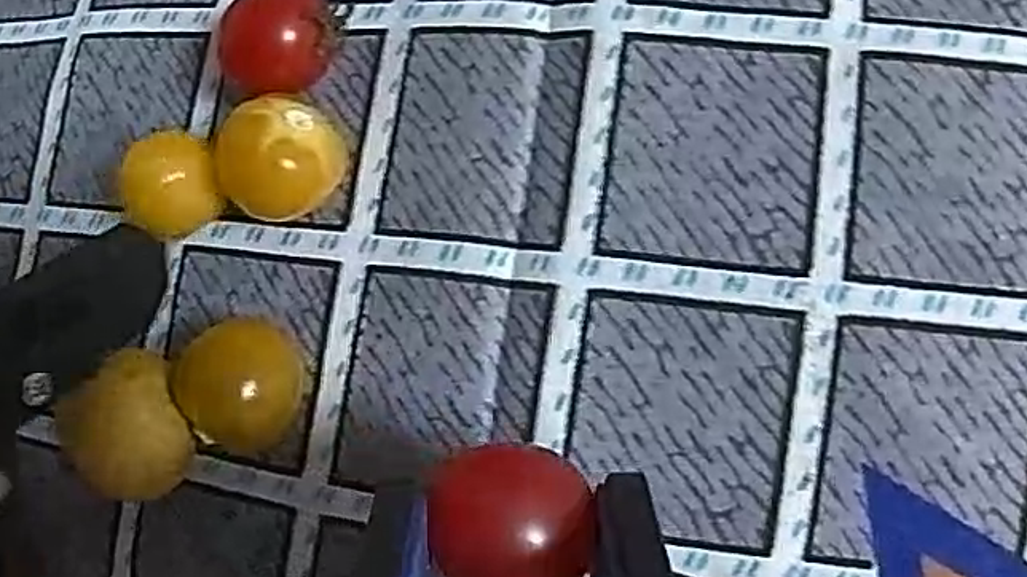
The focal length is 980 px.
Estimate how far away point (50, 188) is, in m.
0.193
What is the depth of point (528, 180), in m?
0.163
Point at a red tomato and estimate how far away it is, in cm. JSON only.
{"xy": [276, 32], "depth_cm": 16.3}
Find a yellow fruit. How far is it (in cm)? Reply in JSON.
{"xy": [161, 184], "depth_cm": 16.9}
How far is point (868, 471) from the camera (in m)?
0.139
